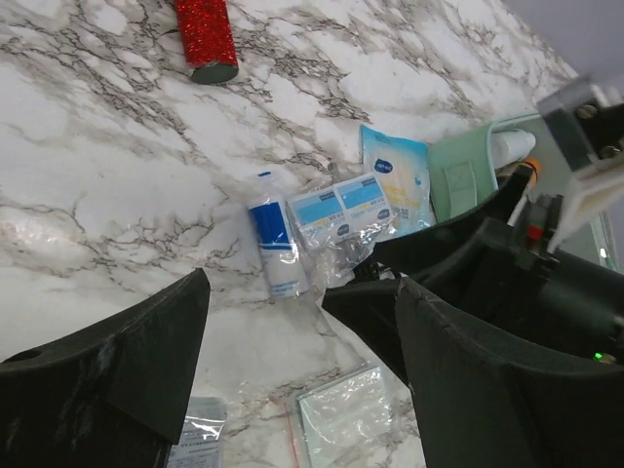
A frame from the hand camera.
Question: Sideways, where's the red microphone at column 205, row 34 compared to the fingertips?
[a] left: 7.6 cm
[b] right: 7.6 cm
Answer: a

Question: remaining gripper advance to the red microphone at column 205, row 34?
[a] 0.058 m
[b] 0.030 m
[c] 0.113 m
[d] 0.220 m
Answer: d

